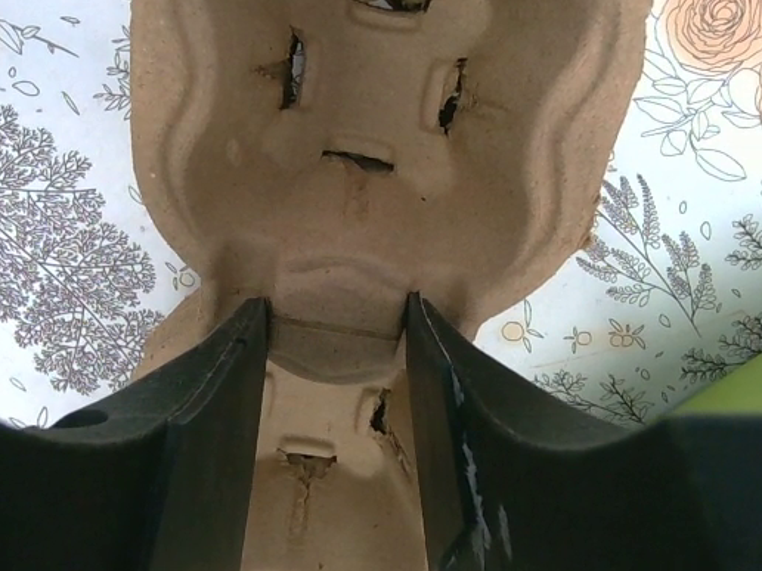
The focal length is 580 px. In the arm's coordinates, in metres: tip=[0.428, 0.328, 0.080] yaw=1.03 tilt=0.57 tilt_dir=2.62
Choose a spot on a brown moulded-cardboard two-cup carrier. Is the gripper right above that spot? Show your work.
Brown moulded-cardboard two-cup carrier: at (387, 67)
Going straight down, the gripper lands at: (337, 311)
Offset right in the picture ≈ 0.013 m
Offset up in the picture ≈ 0.059 m
Picture right, in the arm's axes = (cos(yaw), sin(yaw)) = (cos(1.03), sin(1.03)) = (0.515, 0.857)
Picture up, in the arm's axes = (-sin(yaw), cos(yaw)) = (-0.857, 0.515)
Move = offset right × picture right + offset up × picture up = 0.013 × (0.515, 0.857) + 0.059 × (-0.857, 0.515) = (-0.044, 0.042) m
New position = tip + move = (0.428, 0.328) + (-0.044, 0.042) = (0.384, 0.370) m
Length of the move = √((-0.044)² + 0.042²) = 0.061 m
Lined up (within 0.02 m)? 0.061 ≥ 0.02, so no
